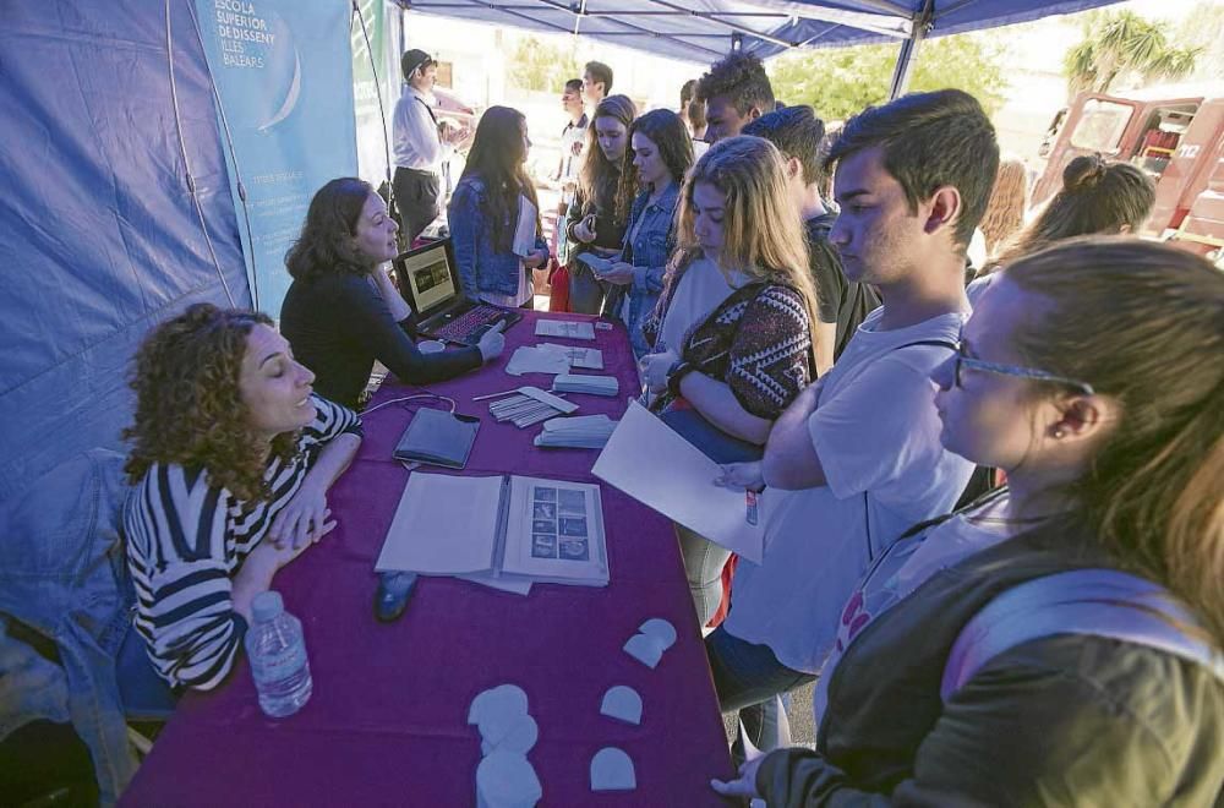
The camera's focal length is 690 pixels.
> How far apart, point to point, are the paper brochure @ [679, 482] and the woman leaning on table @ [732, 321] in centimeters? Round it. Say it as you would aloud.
thirty-seven centimetres
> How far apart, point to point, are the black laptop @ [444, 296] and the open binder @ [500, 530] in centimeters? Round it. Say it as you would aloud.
one hundred thirty-four centimetres
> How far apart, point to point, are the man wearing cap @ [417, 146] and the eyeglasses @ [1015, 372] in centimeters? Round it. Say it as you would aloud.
four hundred two centimetres
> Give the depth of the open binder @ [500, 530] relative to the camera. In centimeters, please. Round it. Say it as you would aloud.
one hundred twenty-five centimetres
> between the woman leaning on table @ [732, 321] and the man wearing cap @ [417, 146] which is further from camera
the man wearing cap
